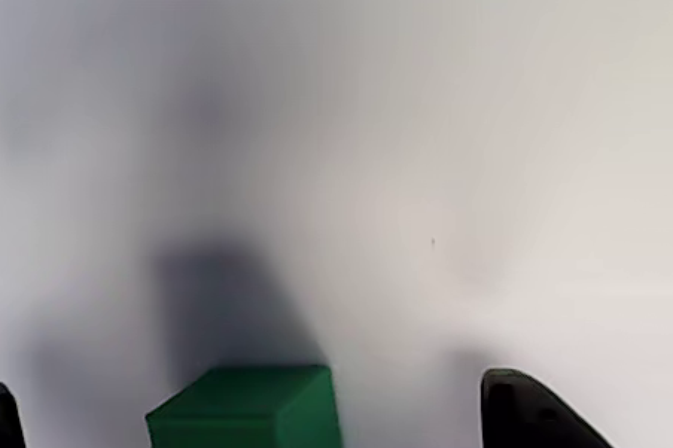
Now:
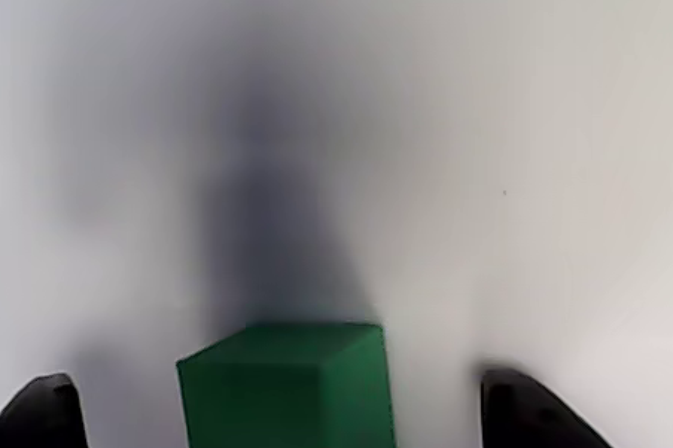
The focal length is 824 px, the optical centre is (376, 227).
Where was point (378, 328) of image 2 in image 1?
[326, 368]
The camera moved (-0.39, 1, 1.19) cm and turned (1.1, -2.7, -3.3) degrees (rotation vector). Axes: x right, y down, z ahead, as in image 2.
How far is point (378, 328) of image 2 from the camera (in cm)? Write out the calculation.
Match in image 1: (326, 368)
Lens distortion: small
Without the rotation = (326, 368) rotated by (-1.1, 2.7, 3.3) degrees = (356, 382)
Parallax in y = 382 - 328 = 54 px
Pixels from centre = 382 - 227 = 155 px
Depth = (focal length · move down - pixels from centre · move ahead) / parallax = (824 · 1 - 155 · 1.19) / 54 = (824 - 184.45) / 54 = 639.55 / 54 = 11.8 cm
